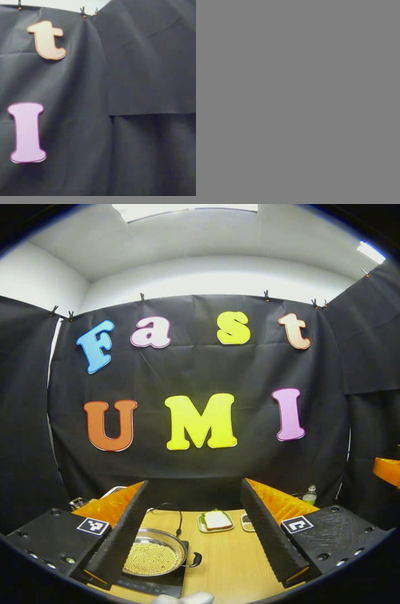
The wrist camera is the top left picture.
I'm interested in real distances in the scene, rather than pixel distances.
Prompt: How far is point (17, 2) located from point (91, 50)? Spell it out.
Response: five hundred twenty-two millimetres

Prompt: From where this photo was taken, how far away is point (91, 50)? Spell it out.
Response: one thousand thirty-four millimetres

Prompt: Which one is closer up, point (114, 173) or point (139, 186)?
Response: point (139, 186)

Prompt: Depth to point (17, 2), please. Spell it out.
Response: nine hundred thirty-seven millimetres

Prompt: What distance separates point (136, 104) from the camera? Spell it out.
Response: eight hundred forty-one millimetres

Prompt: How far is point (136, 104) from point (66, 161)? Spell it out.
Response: four hundred forty-nine millimetres

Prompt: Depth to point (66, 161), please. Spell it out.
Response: eight hundred fifty millimetres

